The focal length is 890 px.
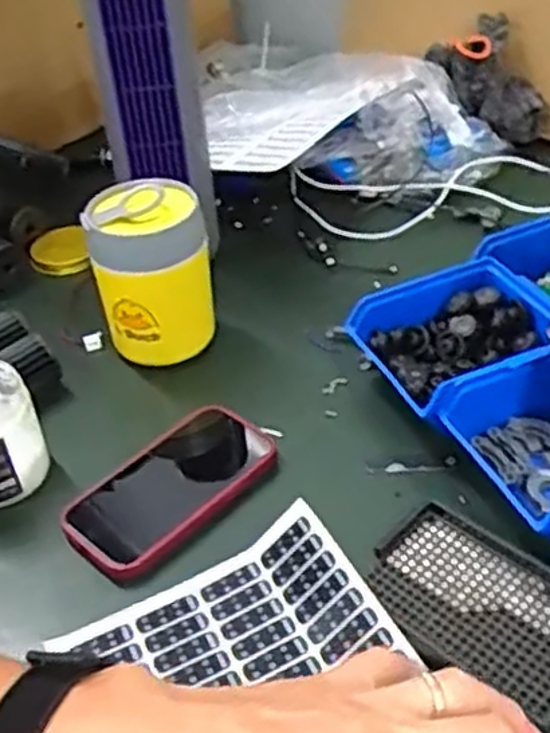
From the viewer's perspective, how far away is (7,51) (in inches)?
39.13

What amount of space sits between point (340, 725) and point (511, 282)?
461mm

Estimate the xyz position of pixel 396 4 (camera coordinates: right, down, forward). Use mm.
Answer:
(145, -432, 1061)

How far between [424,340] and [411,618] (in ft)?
0.81

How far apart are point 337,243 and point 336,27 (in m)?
0.44

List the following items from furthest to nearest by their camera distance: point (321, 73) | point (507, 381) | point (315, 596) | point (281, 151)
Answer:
point (321, 73) > point (281, 151) > point (507, 381) > point (315, 596)

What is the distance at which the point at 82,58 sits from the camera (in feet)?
3.50

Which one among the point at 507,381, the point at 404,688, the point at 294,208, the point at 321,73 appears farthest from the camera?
the point at 321,73

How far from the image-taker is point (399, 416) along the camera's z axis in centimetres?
68.9

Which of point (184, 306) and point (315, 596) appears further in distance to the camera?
point (184, 306)

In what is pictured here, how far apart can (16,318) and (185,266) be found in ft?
0.55

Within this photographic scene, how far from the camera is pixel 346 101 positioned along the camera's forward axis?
35.45 inches

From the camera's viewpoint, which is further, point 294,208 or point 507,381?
point 294,208

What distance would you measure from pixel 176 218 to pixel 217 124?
28.5 centimetres

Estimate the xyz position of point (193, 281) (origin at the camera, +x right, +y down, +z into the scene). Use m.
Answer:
(-0.063, -0.067, 0.690)

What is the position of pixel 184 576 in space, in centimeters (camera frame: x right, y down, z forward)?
(-5.9, 13.6, 57.5)

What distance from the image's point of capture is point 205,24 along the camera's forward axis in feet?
4.22

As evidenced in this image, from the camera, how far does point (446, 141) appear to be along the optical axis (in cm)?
92.3

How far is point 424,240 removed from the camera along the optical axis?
0.88 m

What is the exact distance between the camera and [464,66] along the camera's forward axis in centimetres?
95.1

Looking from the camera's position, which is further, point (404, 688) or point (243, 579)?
point (243, 579)

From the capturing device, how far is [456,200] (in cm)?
90.9

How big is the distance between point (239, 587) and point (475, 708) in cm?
25.1
